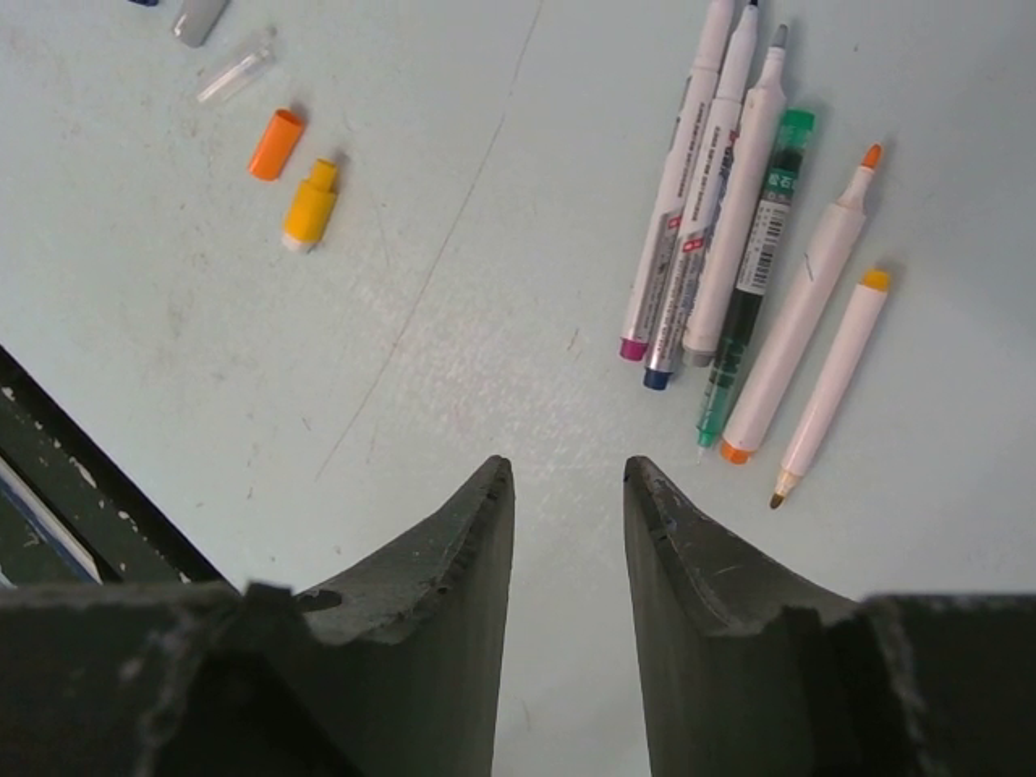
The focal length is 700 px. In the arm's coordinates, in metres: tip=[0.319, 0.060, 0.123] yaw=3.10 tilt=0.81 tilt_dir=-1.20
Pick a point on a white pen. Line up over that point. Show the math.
White pen: pixel (870, 292)
Where the gripper would land: (694, 391)
Error right in the picture ≈ 0.058 m
Error up in the picture ≈ 0.036 m
Picture right, in the arm's axes = (cos(yaw), sin(yaw)) = (cos(3.10), sin(3.10)) = (-0.999, 0.042)
Picture up, in the arm's axes = (-sin(yaw), cos(yaw)) = (-0.042, -0.999)
Move = error right * picture right + error up * picture up = 0.058 * (-0.999, 0.042) + 0.036 * (-0.042, -0.999) = (-0.059, -0.034) m
New position = tip + move = (0.319, 0.060) + (-0.059, -0.034) = (0.260, 0.026) m
Length of the move = sqrt((-0.059)^2 + (-0.034)^2) = 0.068 m
Already lined up (within 0.02 m)? 0.068 >= 0.02, so no
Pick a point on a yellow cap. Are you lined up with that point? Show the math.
Yellow cap: pixel (313, 206)
Where the gripper would land: (694, 391)
Error right in the picture ≈ -0.160 m
Error up in the picture ≈ 0.072 m
Picture right, in the arm's axes = (cos(yaw), sin(yaw)) = (cos(3.10), sin(3.10)) = (-0.999, 0.042)
Picture up, in the arm's axes = (-sin(yaw), cos(yaw)) = (-0.042, -0.999)
Move = error right * picture right + error up * picture up = -0.160 * (-0.999, 0.042) + 0.072 * (-0.042, -0.999) = (0.157, -0.079) m
New position = tip + move = (0.319, 0.060) + (0.157, -0.079) = (0.476, -0.019) m
Length of the move = sqrt(0.157^2 + (-0.079)^2) = 0.176 m
Lined up (within 0.02 m)? 0.176 >= 0.02, so no
